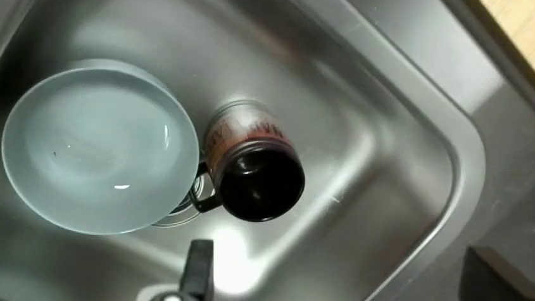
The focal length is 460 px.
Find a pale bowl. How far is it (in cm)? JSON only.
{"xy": [98, 152], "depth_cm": 50.5}
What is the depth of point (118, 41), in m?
0.450
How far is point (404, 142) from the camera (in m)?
0.502
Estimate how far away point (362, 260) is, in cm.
57.9
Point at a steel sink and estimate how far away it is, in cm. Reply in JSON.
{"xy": [397, 170], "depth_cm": 53.0}
